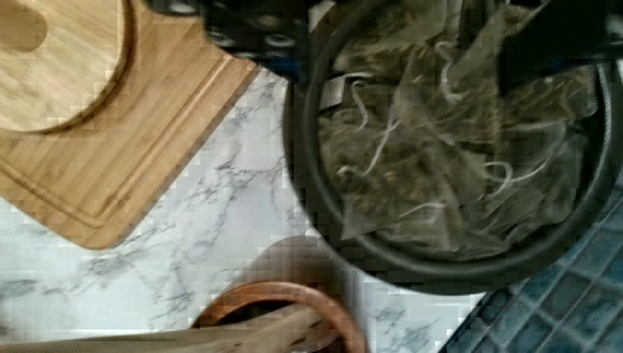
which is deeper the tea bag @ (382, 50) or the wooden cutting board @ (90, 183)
The wooden cutting board
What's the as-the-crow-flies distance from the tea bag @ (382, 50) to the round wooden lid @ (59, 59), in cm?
23.5 centimetres
